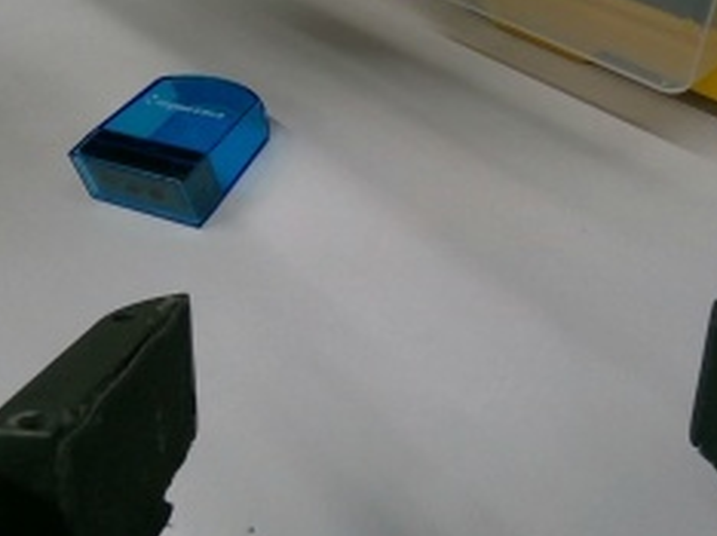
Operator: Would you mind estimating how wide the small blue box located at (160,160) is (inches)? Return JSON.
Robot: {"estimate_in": 2.4}
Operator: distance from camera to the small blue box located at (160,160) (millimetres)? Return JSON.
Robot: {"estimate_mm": 228}
